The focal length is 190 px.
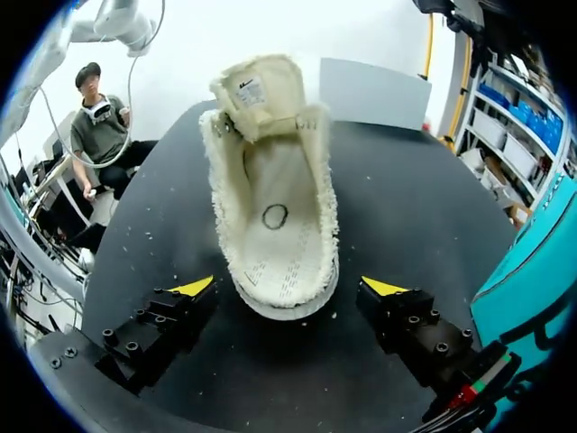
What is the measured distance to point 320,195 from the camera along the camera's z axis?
0.117 meters

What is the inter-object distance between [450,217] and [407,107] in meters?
0.303

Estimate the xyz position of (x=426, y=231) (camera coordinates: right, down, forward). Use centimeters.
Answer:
(14.9, 1.9, 16.8)

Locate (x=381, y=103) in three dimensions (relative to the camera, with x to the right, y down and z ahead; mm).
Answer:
(200, -241, 328)

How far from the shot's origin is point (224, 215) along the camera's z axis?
0.111 m

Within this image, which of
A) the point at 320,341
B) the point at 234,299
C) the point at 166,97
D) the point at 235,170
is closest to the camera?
the point at 320,341

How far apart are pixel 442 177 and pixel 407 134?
0.159 m

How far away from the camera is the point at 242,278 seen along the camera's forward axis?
9.5 centimetres

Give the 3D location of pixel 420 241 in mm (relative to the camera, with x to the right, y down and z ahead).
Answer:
(133, 28, 160)

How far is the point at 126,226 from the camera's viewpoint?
175 mm

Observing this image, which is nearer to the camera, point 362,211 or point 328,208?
point 328,208

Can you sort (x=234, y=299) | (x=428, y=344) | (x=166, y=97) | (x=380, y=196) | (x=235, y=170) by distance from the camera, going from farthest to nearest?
(x=166, y=97)
(x=380, y=196)
(x=235, y=170)
(x=234, y=299)
(x=428, y=344)

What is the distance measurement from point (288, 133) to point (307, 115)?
6.1 cm

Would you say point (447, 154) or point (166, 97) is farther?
point (166, 97)

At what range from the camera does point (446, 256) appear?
0.475 ft

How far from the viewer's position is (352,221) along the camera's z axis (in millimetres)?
180

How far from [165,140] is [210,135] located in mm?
352

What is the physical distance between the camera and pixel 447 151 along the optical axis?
311 millimetres

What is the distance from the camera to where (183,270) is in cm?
14.3

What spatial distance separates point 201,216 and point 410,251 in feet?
0.697

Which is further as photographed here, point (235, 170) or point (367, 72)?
point (367, 72)

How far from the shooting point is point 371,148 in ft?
0.932

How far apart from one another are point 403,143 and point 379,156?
105 millimetres
